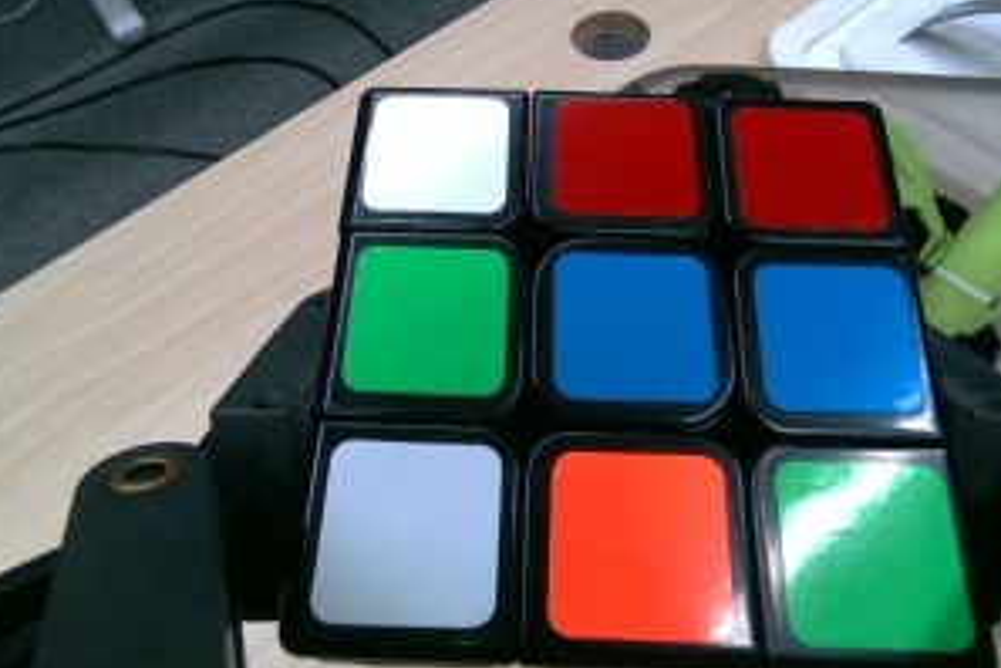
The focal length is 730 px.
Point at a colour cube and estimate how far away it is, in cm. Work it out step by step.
Location: (631, 480)
Edge pixels: (321, 369), (930, 393)
Size in the image = √((930 - 321)² + (393 - 369)²) = 609 px
Real size ≈ 6.2 cm
Distance from the camera = focal length · real size / size in the image = 730 · 6.2 / 609 = 7.4 cm
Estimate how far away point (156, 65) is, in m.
1.50
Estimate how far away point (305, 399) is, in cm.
7.5
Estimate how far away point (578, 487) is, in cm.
6.9
